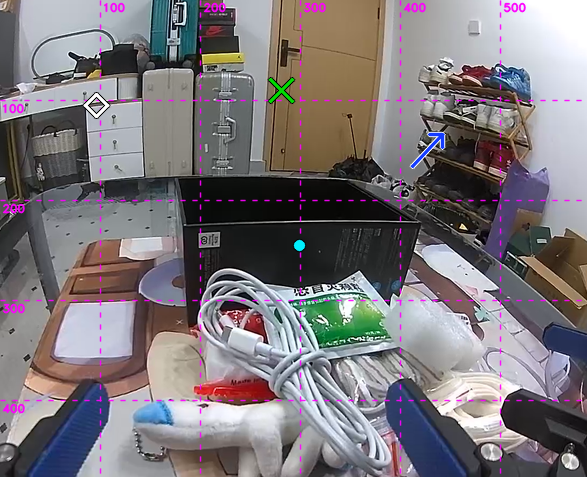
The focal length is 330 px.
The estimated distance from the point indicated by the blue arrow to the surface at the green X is 122.5 cm.
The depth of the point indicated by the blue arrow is 178.9 cm.
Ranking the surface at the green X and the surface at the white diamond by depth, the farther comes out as the surface at the green X.
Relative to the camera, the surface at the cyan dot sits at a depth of 21.5 cm.
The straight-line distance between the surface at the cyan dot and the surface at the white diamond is 194.4 cm.
